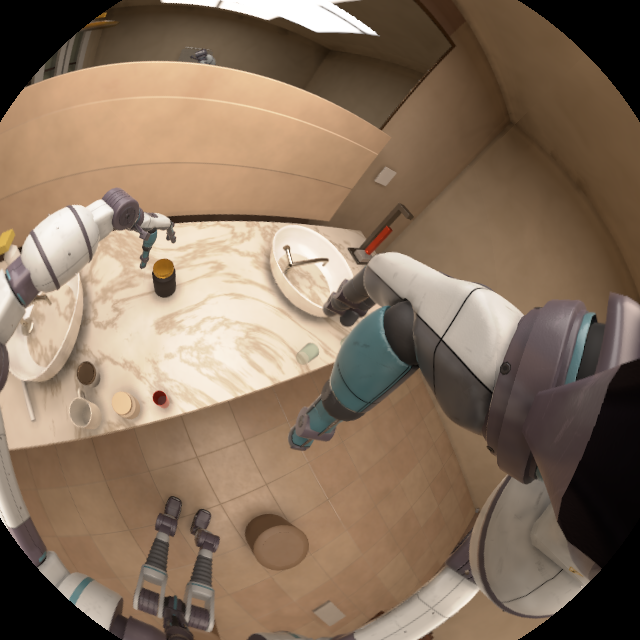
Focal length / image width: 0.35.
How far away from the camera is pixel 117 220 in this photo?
0.312 meters

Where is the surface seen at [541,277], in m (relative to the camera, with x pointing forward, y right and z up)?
(1.311, 1.981, 0.380)

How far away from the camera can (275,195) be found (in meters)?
1.108

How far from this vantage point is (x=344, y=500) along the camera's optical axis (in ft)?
4.628

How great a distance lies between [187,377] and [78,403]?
0.394 meters

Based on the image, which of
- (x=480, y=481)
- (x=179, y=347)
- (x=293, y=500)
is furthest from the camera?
(x=480, y=481)

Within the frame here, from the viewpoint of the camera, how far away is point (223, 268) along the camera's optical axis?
90.3cm

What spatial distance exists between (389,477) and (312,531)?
88.0 centimetres

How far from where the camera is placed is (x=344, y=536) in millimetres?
1224

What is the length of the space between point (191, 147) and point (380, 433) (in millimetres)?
2434

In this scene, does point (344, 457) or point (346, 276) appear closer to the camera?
point (346, 276)

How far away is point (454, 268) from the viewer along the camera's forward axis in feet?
6.627

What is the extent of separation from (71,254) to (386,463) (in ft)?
7.758

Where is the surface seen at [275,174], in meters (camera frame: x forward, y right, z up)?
(0.976, -0.227, 0.741)

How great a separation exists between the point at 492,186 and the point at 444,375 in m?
2.497

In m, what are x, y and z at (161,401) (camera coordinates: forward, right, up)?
(0.545, -0.485, -0.249)

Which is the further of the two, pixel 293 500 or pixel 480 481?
pixel 480 481

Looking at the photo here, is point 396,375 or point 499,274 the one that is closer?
point 396,375

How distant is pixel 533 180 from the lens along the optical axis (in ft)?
3.636

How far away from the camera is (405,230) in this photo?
2.373 m

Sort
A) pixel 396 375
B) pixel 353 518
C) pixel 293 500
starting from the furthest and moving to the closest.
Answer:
pixel 353 518, pixel 293 500, pixel 396 375

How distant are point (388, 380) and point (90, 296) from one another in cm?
99.8

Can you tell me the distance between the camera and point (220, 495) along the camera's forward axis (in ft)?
3.498
